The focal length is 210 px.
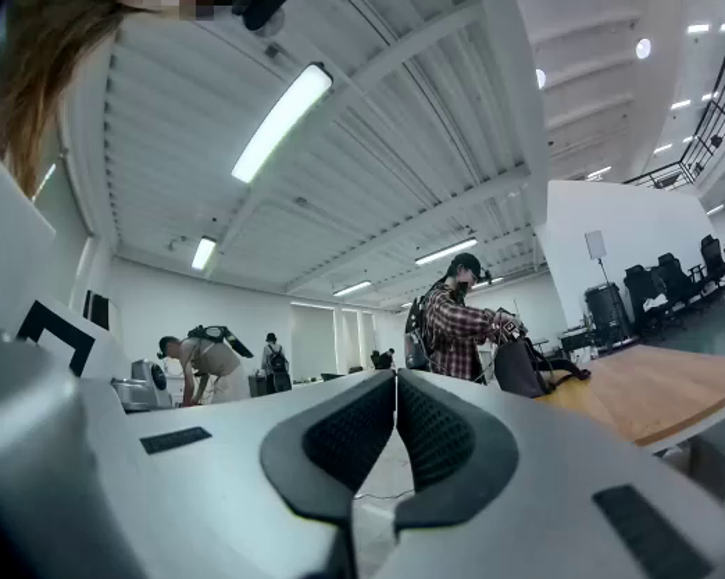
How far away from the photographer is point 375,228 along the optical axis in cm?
326.9

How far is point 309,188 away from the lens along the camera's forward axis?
93.31 inches

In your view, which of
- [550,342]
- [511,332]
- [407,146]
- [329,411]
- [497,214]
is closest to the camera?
[329,411]

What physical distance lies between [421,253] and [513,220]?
6.278 feet

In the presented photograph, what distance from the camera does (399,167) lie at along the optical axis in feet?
6.992

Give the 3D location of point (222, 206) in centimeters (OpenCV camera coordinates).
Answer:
(-191.5, -106.0, 250.1)

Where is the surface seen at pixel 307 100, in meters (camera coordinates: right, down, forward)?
(-0.423, -1.257, 1.101)

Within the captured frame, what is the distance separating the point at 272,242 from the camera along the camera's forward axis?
11.125ft

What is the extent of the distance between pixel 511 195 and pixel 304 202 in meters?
3.020

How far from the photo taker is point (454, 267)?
1232 mm

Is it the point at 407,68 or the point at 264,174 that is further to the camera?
the point at 264,174

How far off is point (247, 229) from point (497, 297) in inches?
212.19

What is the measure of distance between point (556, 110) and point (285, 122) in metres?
3.389

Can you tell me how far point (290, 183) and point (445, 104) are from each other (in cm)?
188.6

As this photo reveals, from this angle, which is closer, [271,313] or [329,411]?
[329,411]

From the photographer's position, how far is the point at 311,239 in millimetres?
3427

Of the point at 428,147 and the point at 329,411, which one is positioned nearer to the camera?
the point at 329,411

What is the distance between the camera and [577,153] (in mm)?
1994

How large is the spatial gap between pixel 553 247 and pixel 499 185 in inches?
67.59

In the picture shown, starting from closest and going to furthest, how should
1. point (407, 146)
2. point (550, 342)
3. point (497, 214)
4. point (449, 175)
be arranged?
1. point (407, 146)
2. point (449, 175)
3. point (497, 214)
4. point (550, 342)

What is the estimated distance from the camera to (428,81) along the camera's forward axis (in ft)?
4.022

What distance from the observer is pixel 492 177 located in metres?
2.240

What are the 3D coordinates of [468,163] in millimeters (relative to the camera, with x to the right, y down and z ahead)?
(1239, -1501, 2024)
